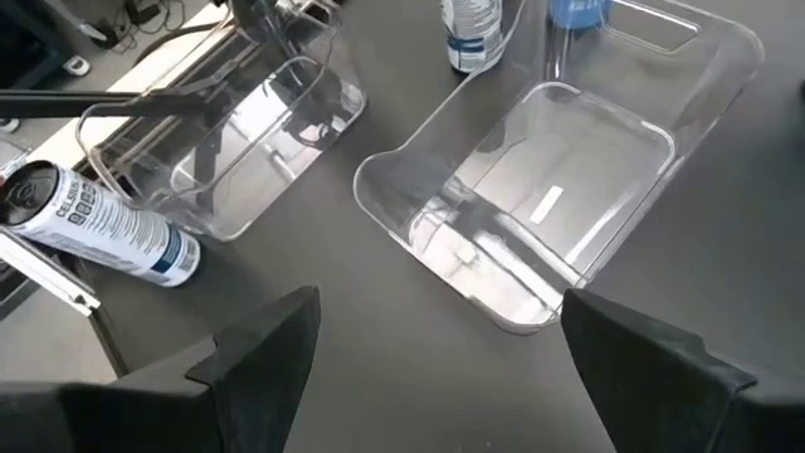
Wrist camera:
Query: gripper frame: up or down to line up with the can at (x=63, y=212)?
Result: Down.
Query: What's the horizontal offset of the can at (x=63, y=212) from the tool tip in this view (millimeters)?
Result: Left by 256mm.
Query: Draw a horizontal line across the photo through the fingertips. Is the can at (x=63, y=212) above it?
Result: Yes.
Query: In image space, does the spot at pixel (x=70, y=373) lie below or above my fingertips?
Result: Below.
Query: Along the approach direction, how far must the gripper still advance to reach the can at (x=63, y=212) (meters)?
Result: About 0.180m.
